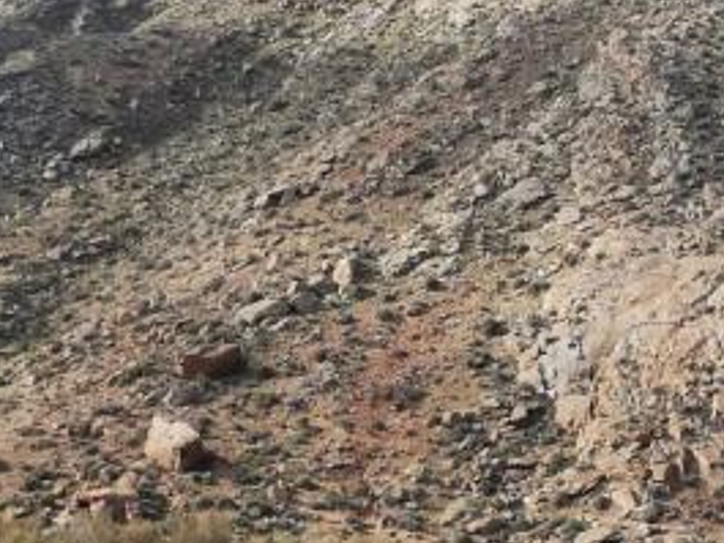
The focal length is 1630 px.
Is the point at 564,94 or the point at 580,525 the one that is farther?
the point at 564,94

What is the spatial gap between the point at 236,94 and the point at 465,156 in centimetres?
1073

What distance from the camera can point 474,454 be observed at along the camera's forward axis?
89.5 feet

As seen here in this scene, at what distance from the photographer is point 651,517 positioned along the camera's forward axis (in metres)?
25.3

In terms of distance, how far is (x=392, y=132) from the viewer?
37.5 meters

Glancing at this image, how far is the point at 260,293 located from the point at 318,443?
524 cm

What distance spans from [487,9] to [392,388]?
17770mm

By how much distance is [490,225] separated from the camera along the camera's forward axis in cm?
3284

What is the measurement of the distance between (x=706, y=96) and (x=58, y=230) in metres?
14.9

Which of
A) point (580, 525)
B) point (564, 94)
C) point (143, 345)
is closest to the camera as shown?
point (580, 525)

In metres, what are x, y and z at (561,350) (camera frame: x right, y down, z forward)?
(3.51, 1.40, 28.60)

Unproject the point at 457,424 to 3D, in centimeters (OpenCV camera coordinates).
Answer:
(164, 262, 2782)

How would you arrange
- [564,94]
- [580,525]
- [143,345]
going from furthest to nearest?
[564,94] → [143,345] → [580,525]

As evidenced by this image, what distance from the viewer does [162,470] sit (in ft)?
88.9

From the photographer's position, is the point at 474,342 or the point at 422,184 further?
the point at 422,184

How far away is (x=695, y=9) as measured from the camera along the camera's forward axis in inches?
1531

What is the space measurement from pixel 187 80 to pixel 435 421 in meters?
20.1

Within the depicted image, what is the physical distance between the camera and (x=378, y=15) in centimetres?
4656

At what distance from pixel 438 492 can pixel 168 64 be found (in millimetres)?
22829

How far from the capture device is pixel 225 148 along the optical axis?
40.7 m

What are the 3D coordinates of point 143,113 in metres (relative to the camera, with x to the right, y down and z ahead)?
(-5.82, -4.20, 43.93)

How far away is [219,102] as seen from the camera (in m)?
44.2
